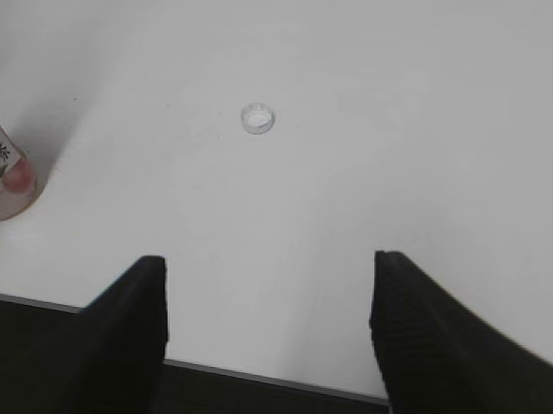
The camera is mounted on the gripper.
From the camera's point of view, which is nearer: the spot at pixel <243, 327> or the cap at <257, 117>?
The spot at pixel <243, 327>
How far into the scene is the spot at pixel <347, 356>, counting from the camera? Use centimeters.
Roughly 35 centimeters
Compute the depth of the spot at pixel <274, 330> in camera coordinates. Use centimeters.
Roughly 36 centimeters
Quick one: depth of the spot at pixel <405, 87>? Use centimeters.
Roughly 48 centimeters
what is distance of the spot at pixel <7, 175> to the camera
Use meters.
Roughly 0.39 meters
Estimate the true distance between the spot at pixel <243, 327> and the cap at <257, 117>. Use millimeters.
Roughly 203 millimeters
